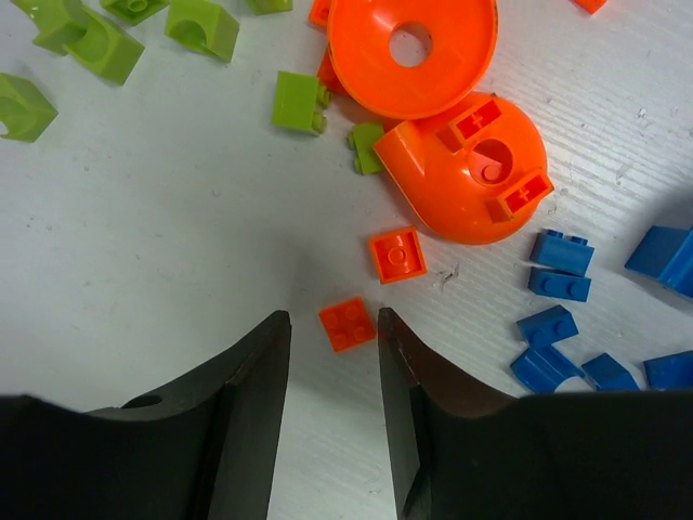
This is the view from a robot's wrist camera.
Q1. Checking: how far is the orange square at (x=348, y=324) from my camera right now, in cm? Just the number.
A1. 15

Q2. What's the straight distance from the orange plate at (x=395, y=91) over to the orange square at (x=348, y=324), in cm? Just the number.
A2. 8

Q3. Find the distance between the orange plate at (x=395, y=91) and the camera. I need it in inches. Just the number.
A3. 5

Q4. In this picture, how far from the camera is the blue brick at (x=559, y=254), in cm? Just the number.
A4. 13

